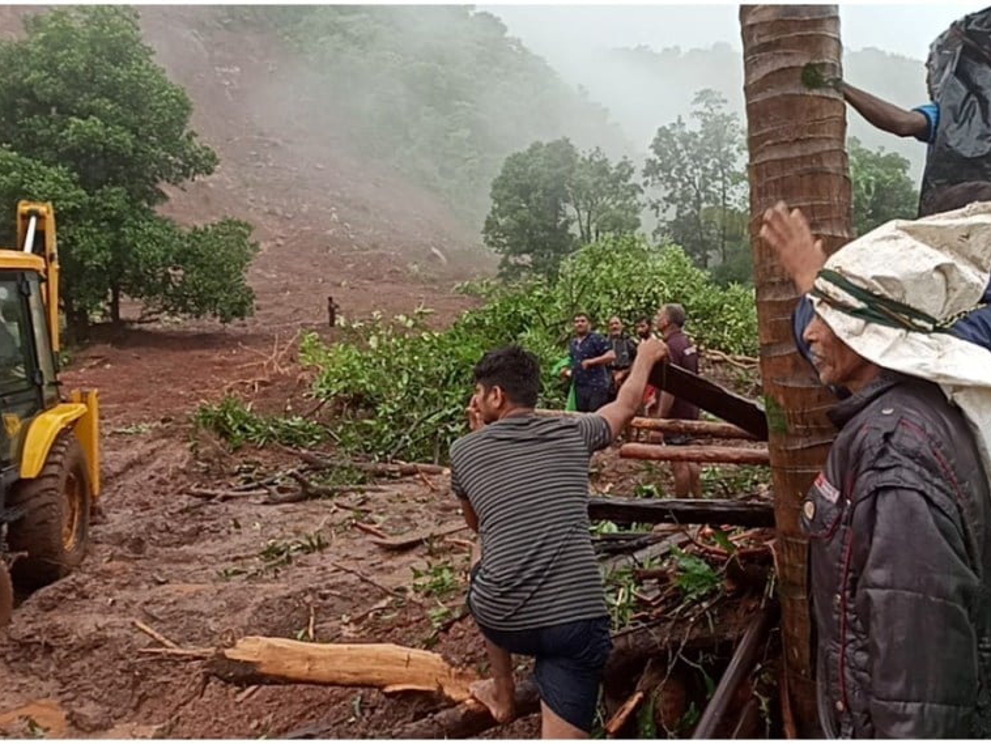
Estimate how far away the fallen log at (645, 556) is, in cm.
393.4
